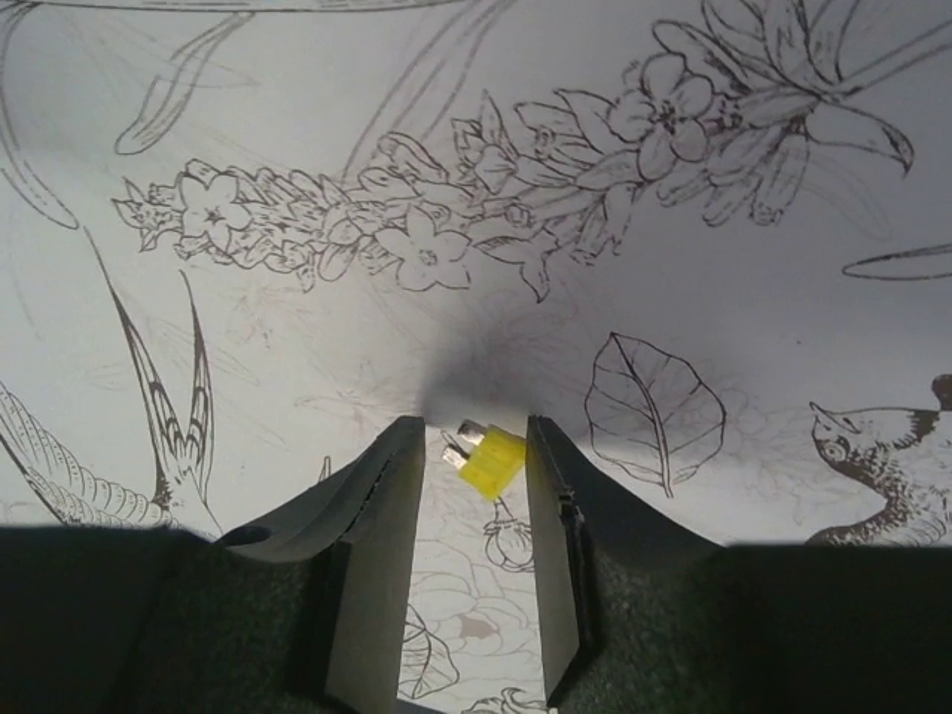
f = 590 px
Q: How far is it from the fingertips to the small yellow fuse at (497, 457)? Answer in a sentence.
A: The distance from the fingertips to the small yellow fuse at (497, 457) is 1.4 centimeters.
